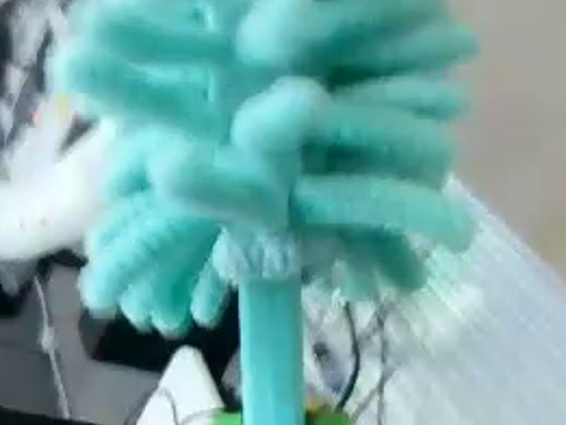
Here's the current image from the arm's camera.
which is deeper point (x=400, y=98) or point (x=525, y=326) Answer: Point (x=525, y=326) is the more distant one.
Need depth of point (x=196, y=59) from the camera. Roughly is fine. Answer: 0.11 metres.
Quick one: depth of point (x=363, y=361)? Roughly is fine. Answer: Roughly 1.07 metres.
